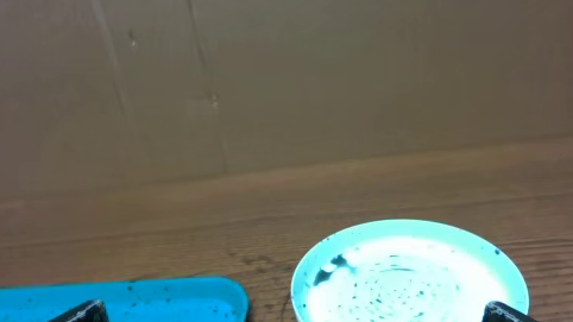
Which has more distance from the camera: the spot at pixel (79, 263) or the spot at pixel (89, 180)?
The spot at pixel (89, 180)
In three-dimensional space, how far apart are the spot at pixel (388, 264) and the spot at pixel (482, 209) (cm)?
15.2 cm
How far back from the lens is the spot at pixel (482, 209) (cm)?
42.9 cm
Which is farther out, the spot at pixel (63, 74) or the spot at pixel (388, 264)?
The spot at pixel (63, 74)
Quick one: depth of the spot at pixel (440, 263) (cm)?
34.0 cm
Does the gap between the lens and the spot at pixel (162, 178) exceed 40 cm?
Yes
